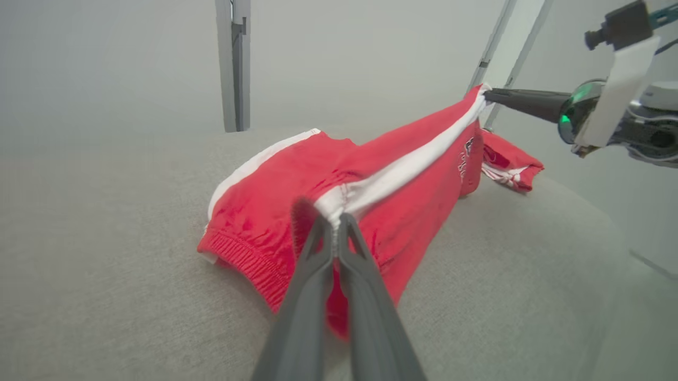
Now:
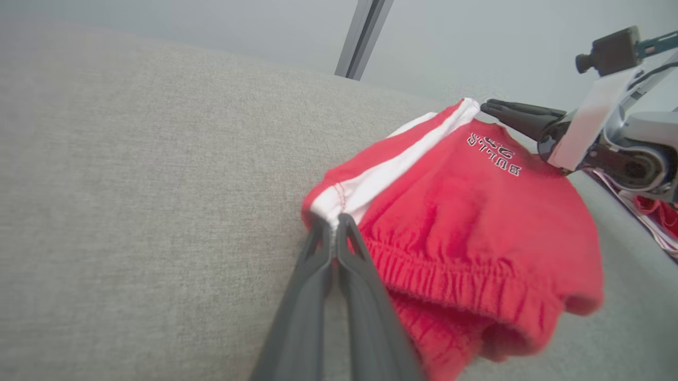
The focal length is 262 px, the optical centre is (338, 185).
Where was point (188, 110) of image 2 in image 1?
[62, 216]
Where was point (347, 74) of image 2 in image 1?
[237, 128]
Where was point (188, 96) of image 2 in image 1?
[60, 205]
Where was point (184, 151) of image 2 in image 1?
[61, 245]
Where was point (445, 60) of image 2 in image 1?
[313, 90]
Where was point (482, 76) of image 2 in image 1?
[350, 92]
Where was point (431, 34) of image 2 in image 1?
[291, 75]
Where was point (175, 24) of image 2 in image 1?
[54, 141]
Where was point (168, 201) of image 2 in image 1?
[52, 281]
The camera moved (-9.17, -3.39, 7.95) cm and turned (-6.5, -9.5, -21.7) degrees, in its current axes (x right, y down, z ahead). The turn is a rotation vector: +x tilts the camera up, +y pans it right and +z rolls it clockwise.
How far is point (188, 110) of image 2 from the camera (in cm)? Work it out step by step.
Same point in image 1: (62, 216)
Lens distortion: too large to triangulate
Depth by eye ≈ 16.7 cm
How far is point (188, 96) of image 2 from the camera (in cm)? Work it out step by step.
Same point in image 1: (60, 205)
Lens distortion: too large to triangulate
Depth by eye ≈ 17.9 cm
